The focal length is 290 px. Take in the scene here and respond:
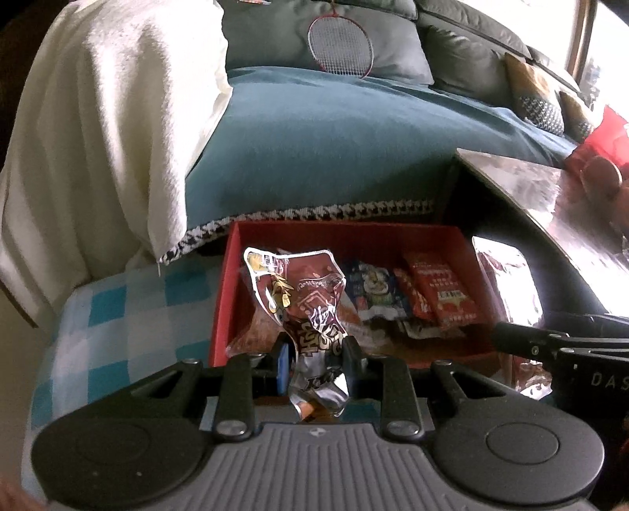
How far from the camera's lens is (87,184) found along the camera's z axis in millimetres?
230

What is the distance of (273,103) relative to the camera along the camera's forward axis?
1.236 feet

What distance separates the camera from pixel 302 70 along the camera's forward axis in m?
0.60

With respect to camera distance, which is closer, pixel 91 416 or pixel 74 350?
pixel 91 416

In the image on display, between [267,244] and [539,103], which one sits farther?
[539,103]

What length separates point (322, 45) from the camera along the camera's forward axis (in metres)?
0.62

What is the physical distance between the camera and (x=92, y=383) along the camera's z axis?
0.22 meters

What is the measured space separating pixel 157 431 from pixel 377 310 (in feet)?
0.89

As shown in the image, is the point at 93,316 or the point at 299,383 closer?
the point at 299,383

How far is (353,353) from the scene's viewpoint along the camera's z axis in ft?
0.38

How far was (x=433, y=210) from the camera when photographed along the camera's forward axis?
1.350ft

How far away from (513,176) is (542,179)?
0.11 metres

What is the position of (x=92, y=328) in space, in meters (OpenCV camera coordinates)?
(-0.255, 0.063, 0.260)

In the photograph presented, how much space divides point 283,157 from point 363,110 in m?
0.18

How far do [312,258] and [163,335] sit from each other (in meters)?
0.21

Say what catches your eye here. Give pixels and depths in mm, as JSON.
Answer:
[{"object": "red tray", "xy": [223, 298], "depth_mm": 244}, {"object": "white blanket", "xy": [102, 130], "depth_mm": 182}, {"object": "badminton racket", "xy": [339, 43], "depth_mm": 630}, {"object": "teal sofa cushion", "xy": [334, 149], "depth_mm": 313}]

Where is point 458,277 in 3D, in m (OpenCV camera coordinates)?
(0.176, 0.006, 0.331)

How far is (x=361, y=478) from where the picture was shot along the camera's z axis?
0.04 meters
